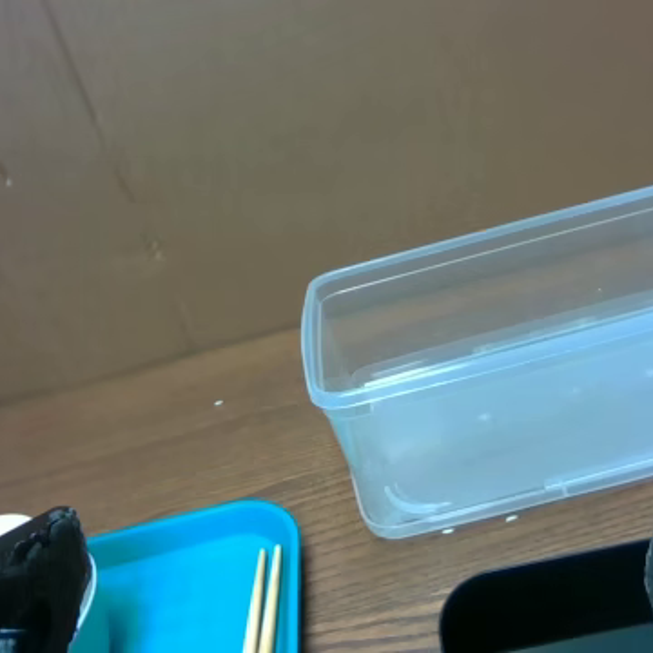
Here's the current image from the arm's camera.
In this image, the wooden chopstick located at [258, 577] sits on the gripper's left.
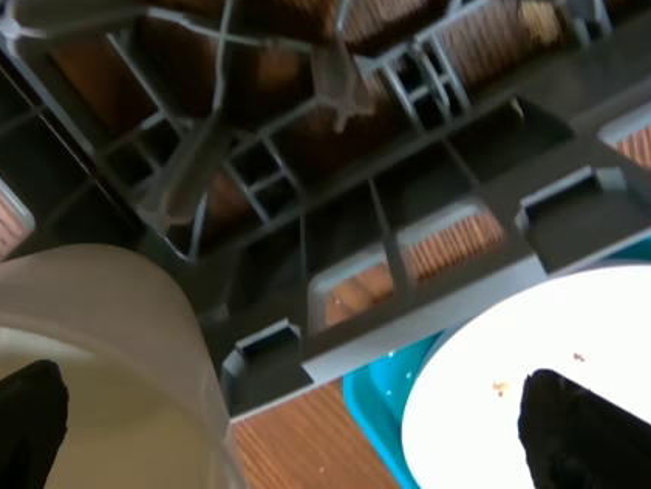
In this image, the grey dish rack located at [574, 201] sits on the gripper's right.
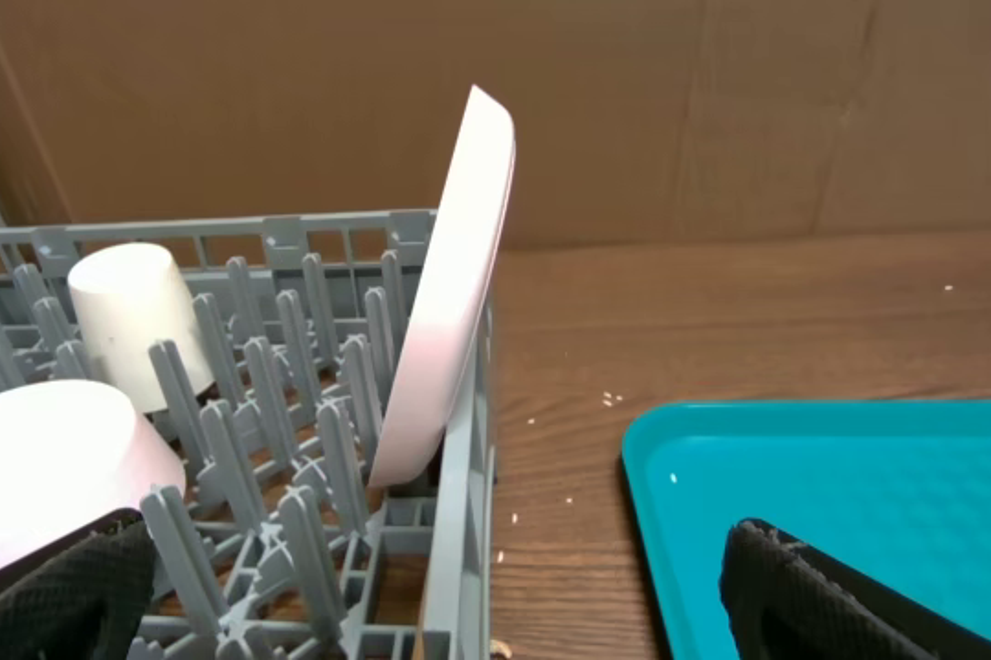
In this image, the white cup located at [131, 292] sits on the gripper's left.
